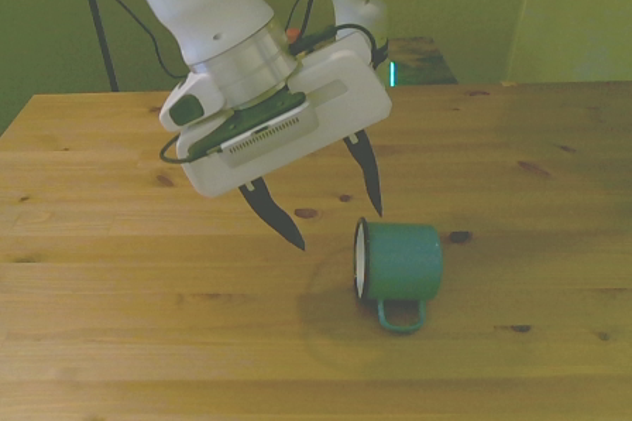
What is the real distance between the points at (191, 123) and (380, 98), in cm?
16.5
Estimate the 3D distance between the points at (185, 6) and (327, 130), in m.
0.165
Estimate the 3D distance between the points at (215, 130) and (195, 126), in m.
0.019
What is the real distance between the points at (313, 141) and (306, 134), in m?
0.009
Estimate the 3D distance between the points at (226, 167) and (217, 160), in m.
0.010
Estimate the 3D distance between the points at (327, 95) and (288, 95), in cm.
3.4
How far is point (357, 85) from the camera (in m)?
0.471
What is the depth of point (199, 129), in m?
0.485
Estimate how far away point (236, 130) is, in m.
0.498
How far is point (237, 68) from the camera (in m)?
0.442
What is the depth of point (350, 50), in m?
0.464
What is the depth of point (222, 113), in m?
0.480
